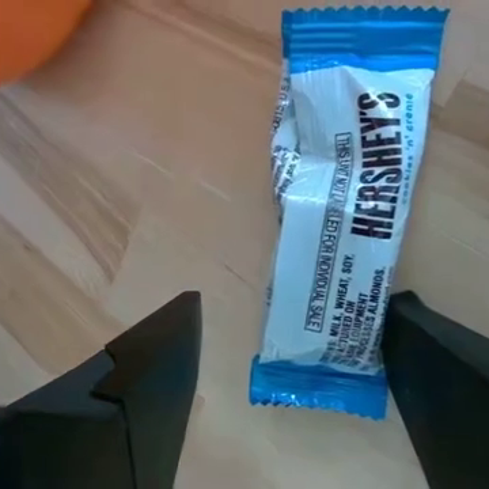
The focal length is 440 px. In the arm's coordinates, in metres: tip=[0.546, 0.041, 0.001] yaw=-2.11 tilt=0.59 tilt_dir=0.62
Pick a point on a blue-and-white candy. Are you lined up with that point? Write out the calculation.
Blue-and-white candy: at (337, 216)
Where the gripper would land: (302, 318)
Gap right in the image ≈ 0.014 m
Gap up in the image ≈ 0.026 m
Image right, in the arm's axes = (cos(yaw), sin(yaw)) = (cos(-2.11), sin(-2.11)) = (-0.513, -0.858)
Image up, in the arm's axes = (-sin(yaw), cos(yaw)) = (0.858, -0.513)
Move = gap right * image right + gap up * image up = 0.014 * (-0.513, -0.858) + 0.026 * (0.858, -0.513) = (0.015, -0.025) m
Goal = tip + move = (0.546, 0.041) + (0.015, -0.025) = (0.561, 0.016) m
Distance to move = sqrt(0.015^2 + (-0.025)^2) = 0.029 m
Lined up (within 0.02 m)? 0.029 >= 0.02, so no
